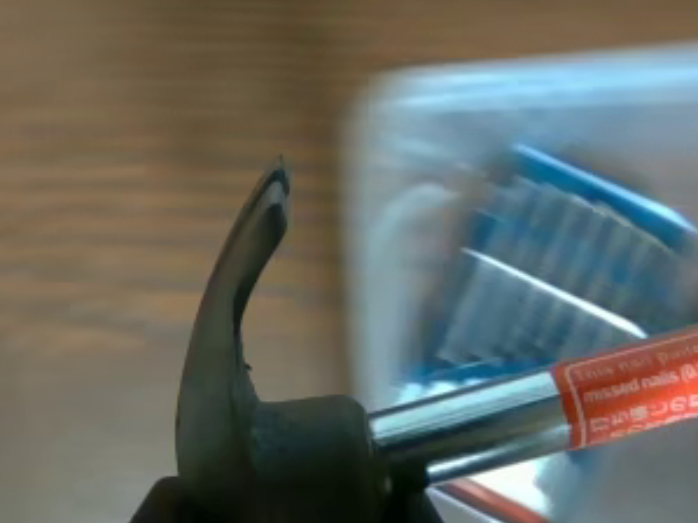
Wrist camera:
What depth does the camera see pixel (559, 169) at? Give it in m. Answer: 0.311 metres.
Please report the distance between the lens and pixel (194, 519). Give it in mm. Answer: 82 millimetres.
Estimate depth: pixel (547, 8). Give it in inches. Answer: 12.4 inches.
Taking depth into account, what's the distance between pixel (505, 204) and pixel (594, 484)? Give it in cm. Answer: 11.6 centimetres.
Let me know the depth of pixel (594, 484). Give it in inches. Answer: 12.0 inches.
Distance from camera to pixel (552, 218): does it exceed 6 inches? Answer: Yes.
